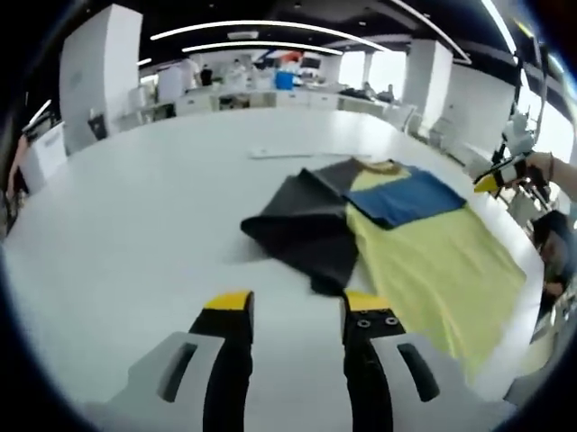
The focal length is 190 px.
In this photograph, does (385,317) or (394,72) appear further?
(394,72)

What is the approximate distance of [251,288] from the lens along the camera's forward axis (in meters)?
0.158

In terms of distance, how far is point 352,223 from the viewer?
222mm

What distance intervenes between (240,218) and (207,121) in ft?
1.914

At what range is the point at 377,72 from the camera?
4281 mm

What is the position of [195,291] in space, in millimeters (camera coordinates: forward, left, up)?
(146, 91, -73)

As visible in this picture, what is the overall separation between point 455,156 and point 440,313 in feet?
16.351

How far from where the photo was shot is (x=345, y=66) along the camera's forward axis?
5048 millimetres

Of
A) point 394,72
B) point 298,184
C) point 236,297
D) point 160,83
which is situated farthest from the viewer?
point 394,72

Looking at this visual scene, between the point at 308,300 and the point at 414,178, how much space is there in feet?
1.162

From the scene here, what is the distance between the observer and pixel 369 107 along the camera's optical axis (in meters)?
2.530

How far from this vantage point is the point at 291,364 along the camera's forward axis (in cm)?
10.8

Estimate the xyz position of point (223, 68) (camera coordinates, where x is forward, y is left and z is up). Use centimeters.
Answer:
(471.8, 240.9, 474.5)

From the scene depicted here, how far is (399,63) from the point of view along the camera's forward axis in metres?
3.426

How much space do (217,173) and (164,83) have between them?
2109 millimetres

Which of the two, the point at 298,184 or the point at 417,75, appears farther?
the point at 417,75

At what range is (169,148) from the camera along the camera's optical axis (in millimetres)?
397

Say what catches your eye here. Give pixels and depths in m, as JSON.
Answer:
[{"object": "dark sleeve", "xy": [303, 226], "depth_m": 0.197}]
